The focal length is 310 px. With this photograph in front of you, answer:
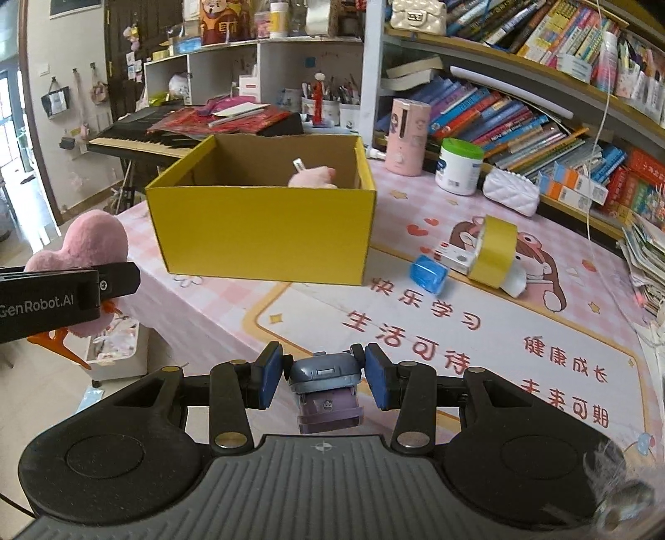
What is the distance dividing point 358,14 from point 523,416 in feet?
3.079

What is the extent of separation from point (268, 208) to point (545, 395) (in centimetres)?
34.2

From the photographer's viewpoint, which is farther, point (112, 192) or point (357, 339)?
point (112, 192)

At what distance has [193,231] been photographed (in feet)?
1.026

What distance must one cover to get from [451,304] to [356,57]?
937 millimetres

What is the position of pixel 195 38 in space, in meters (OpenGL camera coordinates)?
(-0.505, 0.951, -0.896)

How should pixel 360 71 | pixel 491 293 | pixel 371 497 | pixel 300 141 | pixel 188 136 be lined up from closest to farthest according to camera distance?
pixel 371 497, pixel 491 293, pixel 300 141, pixel 188 136, pixel 360 71

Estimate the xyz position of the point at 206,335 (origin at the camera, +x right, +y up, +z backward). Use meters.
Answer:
(-0.131, -0.068, -0.333)

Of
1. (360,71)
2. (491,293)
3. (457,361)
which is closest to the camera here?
(457,361)

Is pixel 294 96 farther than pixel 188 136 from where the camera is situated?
Yes

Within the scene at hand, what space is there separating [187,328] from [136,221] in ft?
0.770

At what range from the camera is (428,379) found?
0.273ft

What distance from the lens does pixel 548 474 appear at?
3.7 cm

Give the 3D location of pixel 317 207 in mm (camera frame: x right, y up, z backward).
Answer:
(-3, 65, -292)

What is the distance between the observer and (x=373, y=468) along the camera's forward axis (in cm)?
4.8

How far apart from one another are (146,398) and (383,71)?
807mm

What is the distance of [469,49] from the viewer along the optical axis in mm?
498

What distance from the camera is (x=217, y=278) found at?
0.355 meters

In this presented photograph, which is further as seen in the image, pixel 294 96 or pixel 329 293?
pixel 294 96

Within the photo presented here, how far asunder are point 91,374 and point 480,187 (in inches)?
55.30

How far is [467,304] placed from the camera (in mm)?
340

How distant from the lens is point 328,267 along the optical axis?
13.40 inches

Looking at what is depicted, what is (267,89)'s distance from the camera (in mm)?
885
